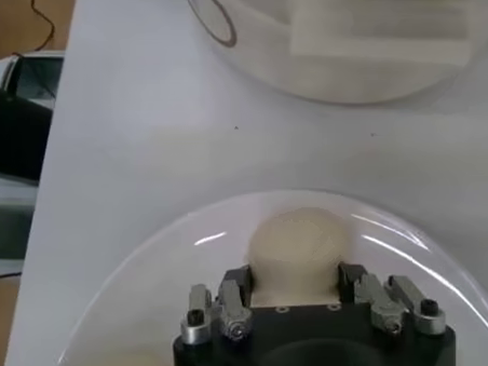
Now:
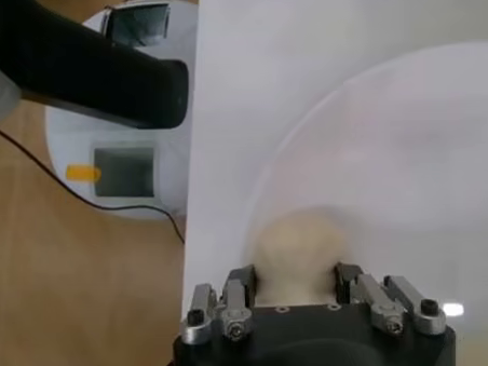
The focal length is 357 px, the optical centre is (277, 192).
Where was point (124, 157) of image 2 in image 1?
[14, 215]
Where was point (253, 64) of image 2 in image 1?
[102, 178]
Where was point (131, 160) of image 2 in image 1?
[24, 217]
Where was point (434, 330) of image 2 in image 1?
on the gripper
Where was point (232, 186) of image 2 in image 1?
[65, 308]
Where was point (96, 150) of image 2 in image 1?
out of view
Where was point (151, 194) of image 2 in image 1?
hidden
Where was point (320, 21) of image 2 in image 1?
[173, 141]
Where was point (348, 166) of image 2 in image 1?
[182, 295]
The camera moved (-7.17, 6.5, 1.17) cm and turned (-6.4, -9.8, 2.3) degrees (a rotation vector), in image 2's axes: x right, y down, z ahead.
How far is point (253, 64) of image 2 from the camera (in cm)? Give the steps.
Same point in image 1: (102, 178)
Lens distortion: small
Corrected for the turn = (102, 178) rotated by (6.4, 9.8, -2.3) degrees = (170, 145)
Shift in x = 170 - 253 = -83 px
Pixels from centre = 170 - 277 = -107 px
Depth = (focal length · move right - pixels from centre · move ahead) / shift = (357 · (-7.17) - (-107) · 1.17) / (-83) = (-2559.69 - (-125.19)) / (-83) = -2434.5 / (-83) = 29.3 cm
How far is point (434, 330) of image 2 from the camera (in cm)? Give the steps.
Same point in image 1: it moves with the camera, so can't triangulate
Estimated depth ≈ 14.3 cm
